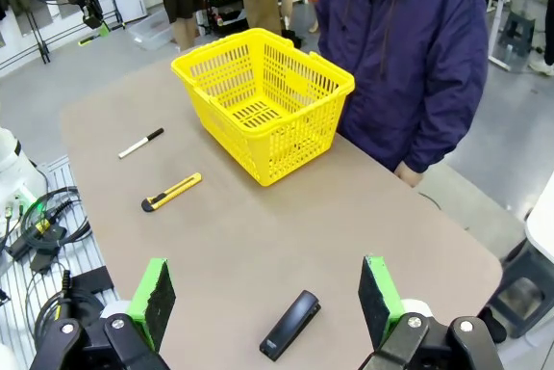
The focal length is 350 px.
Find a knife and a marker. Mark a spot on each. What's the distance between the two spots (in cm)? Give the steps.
Knife: at (172, 194), depth ≈ 72.3 cm
Marker: at (141, 143), depth ≈ 85.8 cm
Offset in the image plane ≈ 16.4 cm
Depth offset = 85.8 - 72.3 = 13.5 cm
Total distance = √(offset in the image plane² + depth offset²) = √(16.4² + 13.5²) = 21.2 cm
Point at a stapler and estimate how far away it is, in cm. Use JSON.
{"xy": [289, 324], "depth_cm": 47.5}
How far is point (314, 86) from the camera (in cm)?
74.7
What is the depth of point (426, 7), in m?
0.56
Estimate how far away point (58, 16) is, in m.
3.56
